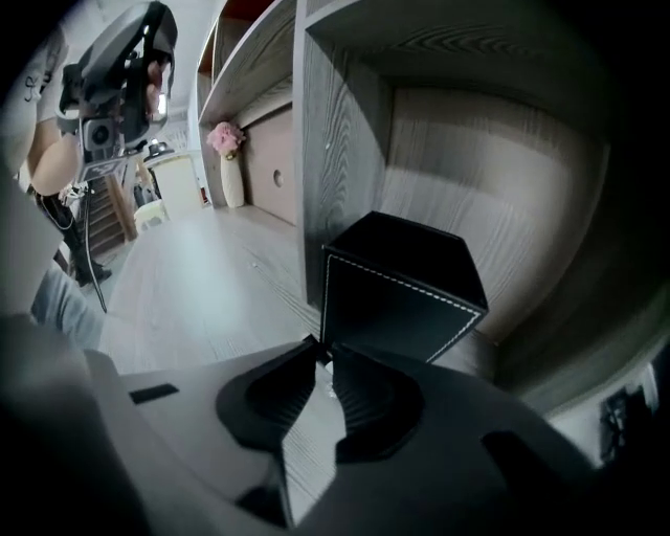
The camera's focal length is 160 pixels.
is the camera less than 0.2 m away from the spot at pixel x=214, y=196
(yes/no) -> No
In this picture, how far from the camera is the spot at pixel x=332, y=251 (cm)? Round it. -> Approximately 10 cm.
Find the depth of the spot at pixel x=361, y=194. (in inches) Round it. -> The spot at pixel x=361, y=194 sits about 7 in away.
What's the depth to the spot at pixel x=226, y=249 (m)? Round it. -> Estimated at 0.30 m.
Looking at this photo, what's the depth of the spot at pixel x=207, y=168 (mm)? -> 444 mm, roughly.
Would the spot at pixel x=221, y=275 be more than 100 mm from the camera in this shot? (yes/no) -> Yes
